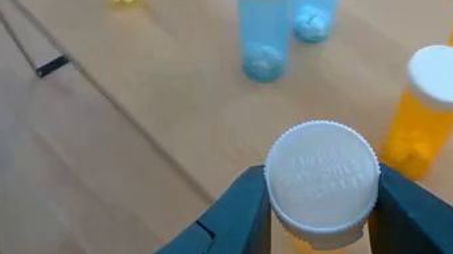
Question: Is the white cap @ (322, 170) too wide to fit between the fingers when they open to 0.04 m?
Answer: No

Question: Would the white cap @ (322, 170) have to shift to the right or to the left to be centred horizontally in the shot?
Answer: left

